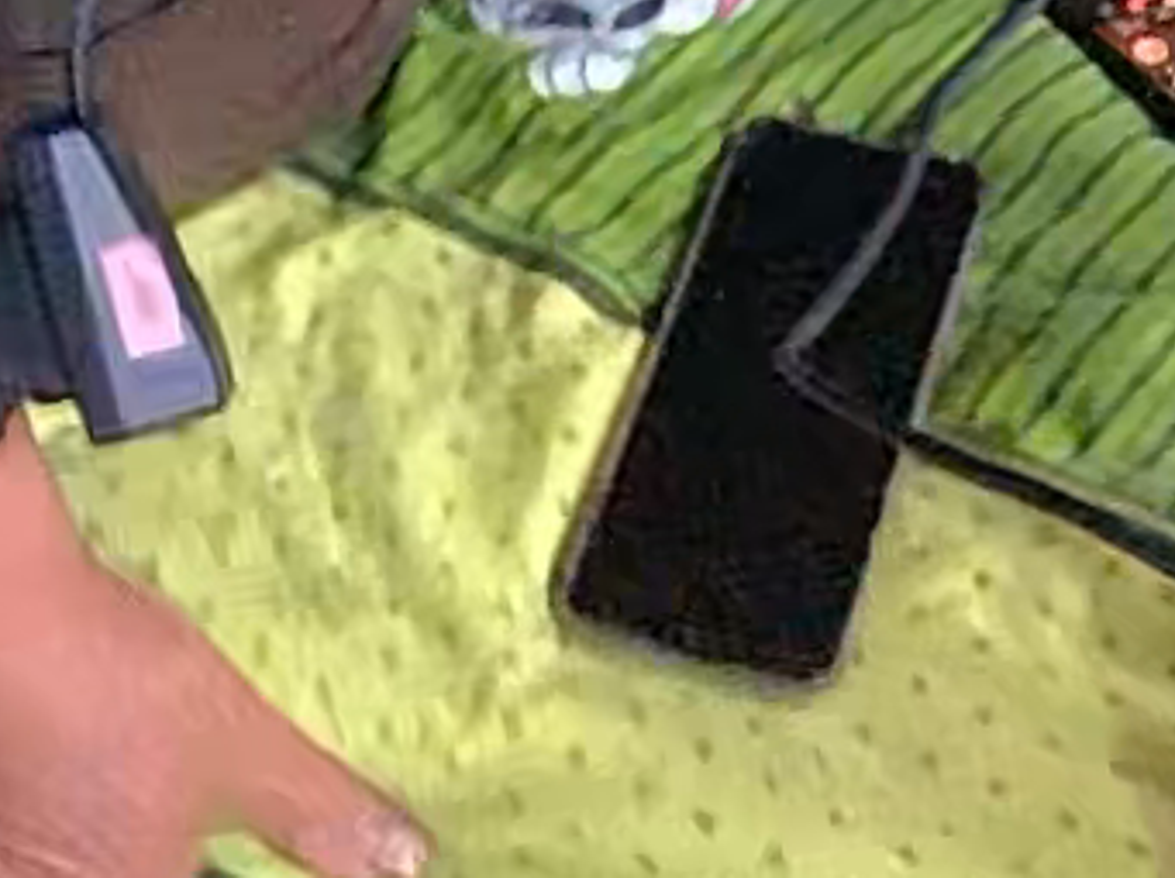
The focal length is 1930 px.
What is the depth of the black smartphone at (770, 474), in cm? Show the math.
Edge pixels: (847, 137), (687, 660)
Real size across the line of sight ≈ 14.6 cm
Size in pixels = √((847 - 687)² + (660 - 137)²) = 547 px
Distance from the camera = focal length × real size / size in pixels = 1930 × 14.6 / 547 = 51.5 cm
